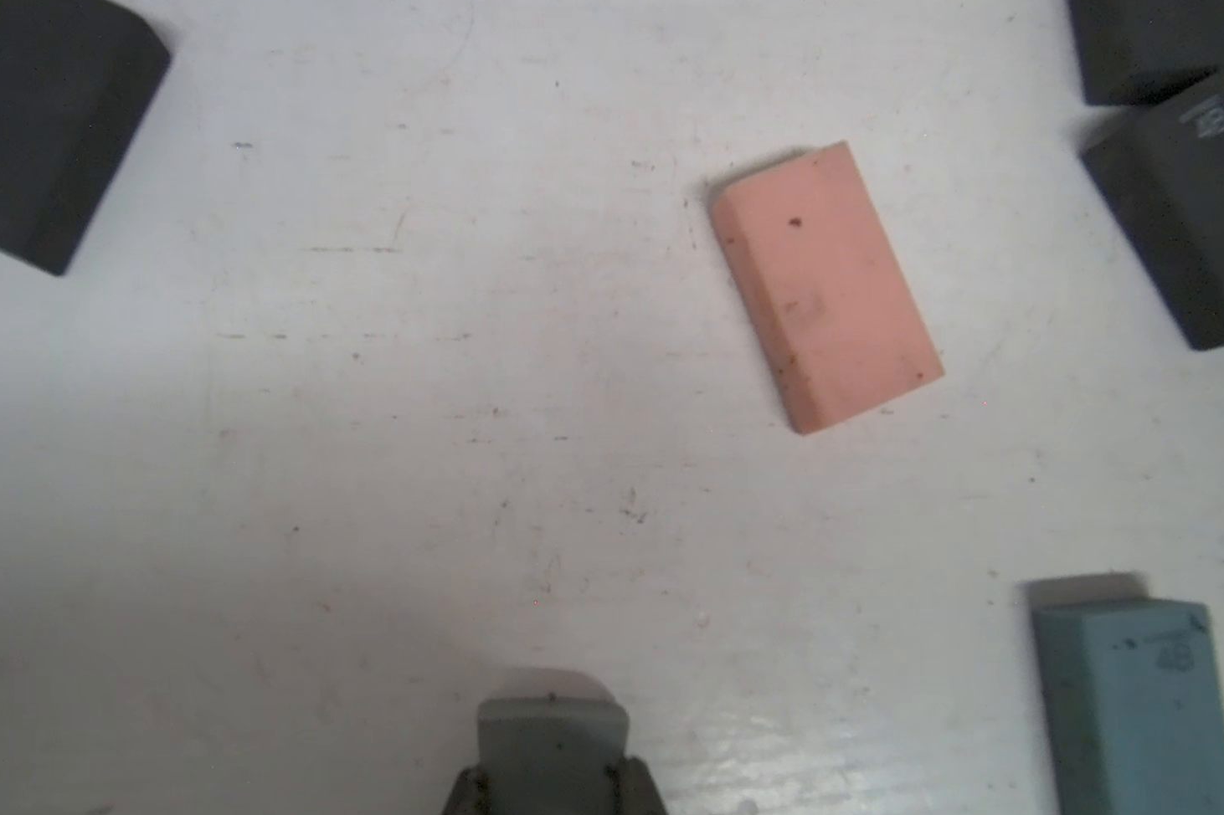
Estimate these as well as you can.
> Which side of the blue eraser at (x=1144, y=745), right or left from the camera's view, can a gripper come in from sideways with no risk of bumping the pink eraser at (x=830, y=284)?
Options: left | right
right
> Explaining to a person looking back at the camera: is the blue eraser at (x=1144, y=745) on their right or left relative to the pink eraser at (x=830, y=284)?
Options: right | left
left
